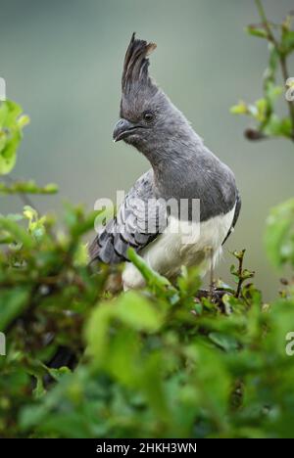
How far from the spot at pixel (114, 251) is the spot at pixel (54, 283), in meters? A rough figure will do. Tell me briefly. Just about 0.6 m.
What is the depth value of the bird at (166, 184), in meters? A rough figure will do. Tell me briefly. Depth: 1.2 m.
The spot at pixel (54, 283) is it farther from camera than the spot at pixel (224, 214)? no
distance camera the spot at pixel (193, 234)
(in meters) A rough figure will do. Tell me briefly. 1.2 m or so.
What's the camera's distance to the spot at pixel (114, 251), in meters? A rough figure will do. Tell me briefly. Somewhere near 1.3 m.
